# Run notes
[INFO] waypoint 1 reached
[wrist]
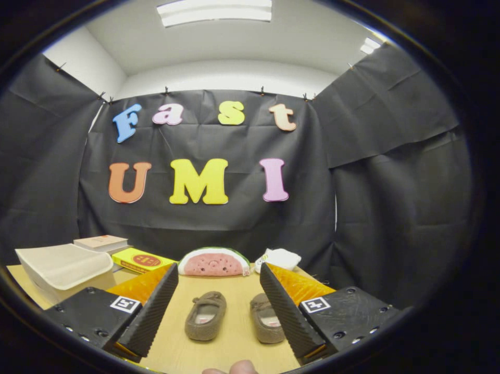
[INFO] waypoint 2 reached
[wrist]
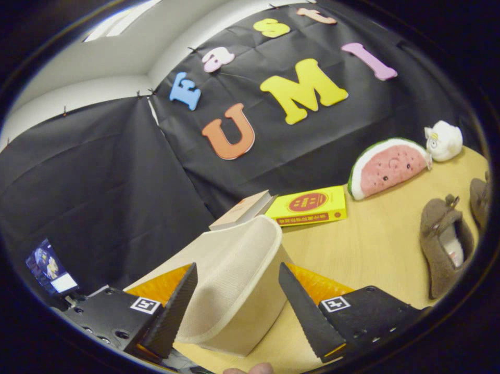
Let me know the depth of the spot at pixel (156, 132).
approx. 103.3 centimeters
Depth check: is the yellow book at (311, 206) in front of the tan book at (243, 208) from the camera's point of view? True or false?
true
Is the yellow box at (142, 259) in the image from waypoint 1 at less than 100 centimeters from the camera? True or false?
true
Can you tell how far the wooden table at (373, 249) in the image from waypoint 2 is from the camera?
approx. 23.0 centimeters
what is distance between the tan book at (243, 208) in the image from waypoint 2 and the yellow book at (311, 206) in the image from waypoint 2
approx. 26.3 centimeters
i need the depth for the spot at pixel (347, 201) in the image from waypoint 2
approx. 45.7 centimeters
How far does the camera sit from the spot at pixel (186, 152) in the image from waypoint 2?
approx. 106.3 centimeters
